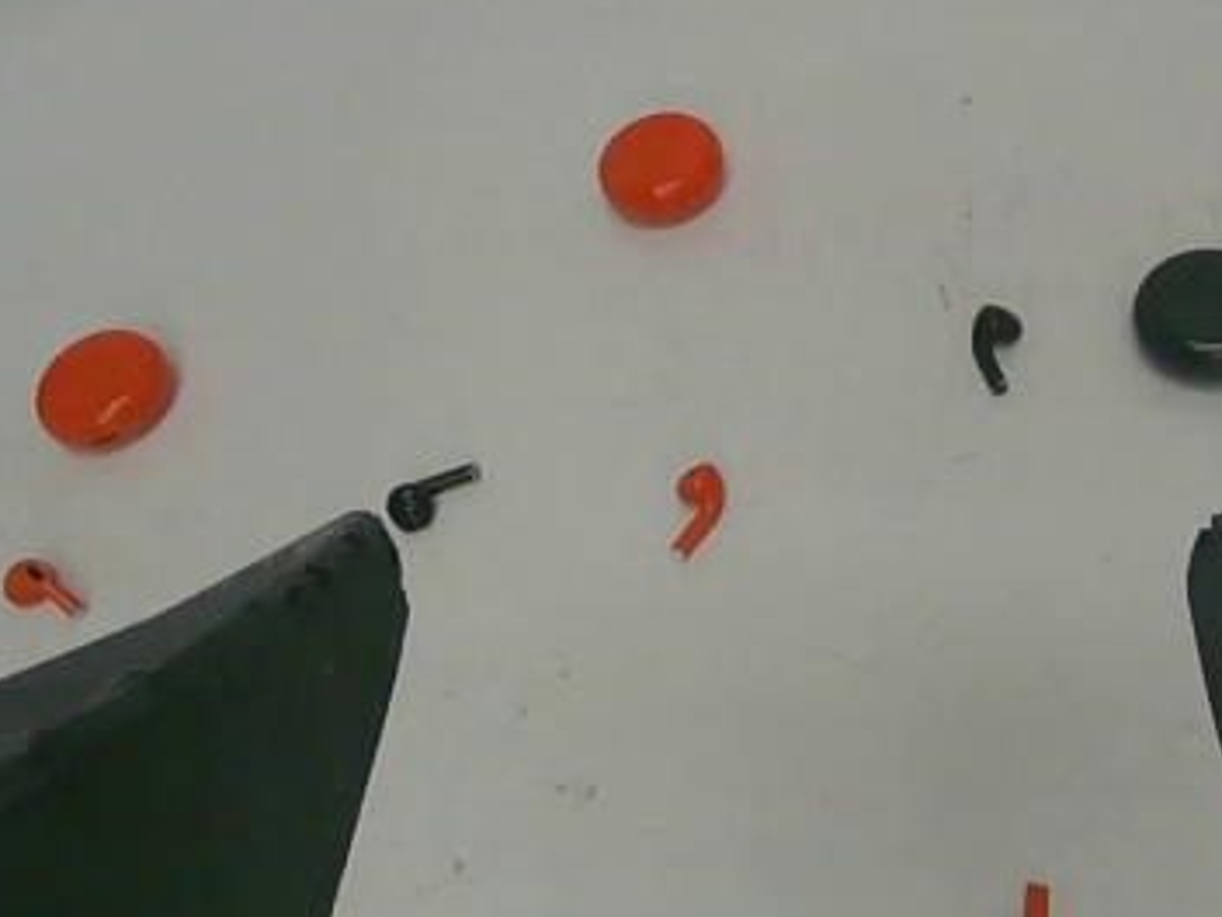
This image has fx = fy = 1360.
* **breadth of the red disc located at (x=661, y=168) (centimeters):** 4.8
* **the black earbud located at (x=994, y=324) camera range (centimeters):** 45.9
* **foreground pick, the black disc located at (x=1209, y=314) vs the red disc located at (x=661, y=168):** black disc
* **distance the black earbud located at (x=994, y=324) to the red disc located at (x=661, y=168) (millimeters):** 145
